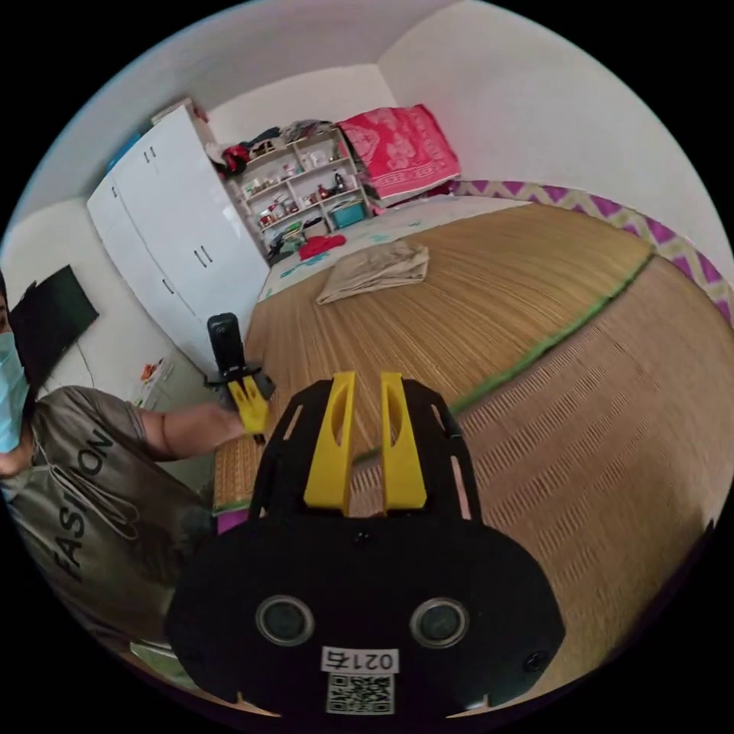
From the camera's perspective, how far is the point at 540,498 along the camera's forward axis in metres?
0.221

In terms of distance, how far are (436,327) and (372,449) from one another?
330mm

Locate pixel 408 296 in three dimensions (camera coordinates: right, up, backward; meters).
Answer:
(0.121, 0.247, -0.657)

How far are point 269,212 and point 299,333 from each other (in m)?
2.396

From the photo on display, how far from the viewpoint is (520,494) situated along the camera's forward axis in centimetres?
23.7

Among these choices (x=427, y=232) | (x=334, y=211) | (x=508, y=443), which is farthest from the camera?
(x=334, y=211)

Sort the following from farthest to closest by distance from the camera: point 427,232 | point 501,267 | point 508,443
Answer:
point 427,232, point 501,267, point 508,443

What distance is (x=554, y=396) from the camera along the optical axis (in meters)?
0.308

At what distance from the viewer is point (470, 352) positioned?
43.3 cm

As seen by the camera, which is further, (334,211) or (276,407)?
(334,211)

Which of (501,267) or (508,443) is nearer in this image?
(508,443)

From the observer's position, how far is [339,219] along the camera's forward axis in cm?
220.3

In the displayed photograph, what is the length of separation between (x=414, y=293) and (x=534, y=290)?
14.59 inches

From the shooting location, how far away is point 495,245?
75.8cm

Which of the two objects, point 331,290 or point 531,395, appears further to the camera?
point 331,290

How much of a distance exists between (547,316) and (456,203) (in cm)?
188.1

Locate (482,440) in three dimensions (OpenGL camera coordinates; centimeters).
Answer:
(17.7, -10.5, -31.0)

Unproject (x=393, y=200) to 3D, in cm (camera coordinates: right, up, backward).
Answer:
(24.6, 184.8, -188.6)

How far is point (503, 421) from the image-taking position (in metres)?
0.316

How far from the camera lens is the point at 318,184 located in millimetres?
1934

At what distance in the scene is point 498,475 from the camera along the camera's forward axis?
0.267 m

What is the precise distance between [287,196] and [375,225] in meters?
1.284

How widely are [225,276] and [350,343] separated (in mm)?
2038
